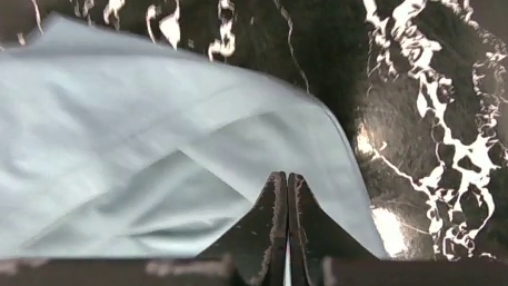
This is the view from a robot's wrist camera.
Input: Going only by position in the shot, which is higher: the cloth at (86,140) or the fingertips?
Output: the cloth at (86,140)
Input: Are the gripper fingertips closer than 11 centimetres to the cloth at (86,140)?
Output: no
